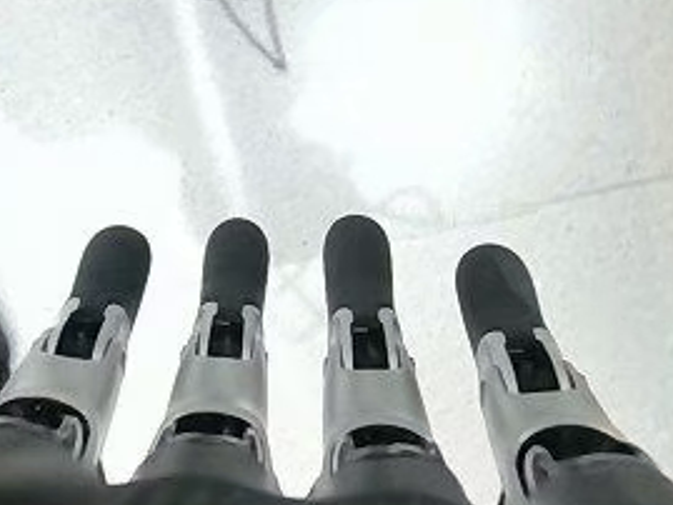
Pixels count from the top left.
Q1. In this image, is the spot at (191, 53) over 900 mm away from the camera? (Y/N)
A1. N

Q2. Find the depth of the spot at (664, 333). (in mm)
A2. 626 mm

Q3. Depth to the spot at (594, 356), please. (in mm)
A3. 634 mm

